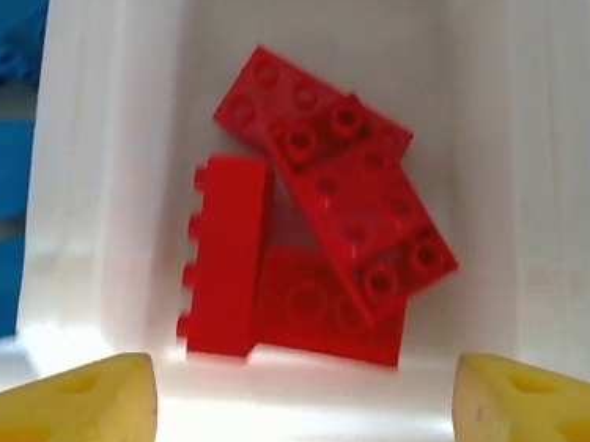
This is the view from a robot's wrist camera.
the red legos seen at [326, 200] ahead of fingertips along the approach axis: 8.9 cm.
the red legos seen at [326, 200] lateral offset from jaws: Right by 0.7 cm.
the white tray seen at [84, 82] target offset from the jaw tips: Left by 5.7 cm / up by 1.9 cm / forward by 8.3 cm.
